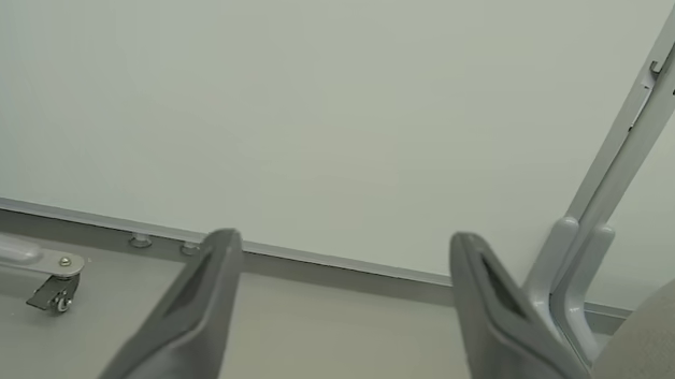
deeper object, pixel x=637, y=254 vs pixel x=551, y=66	pixel x=637, y=254
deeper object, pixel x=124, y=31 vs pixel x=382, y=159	pixel x=382, y=159
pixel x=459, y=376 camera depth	0.799 meters
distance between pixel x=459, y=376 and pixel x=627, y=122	0.458 meters
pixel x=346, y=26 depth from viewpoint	0.702 meters
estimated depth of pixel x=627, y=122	0.791 meters
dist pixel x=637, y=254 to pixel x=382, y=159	0.488 meters
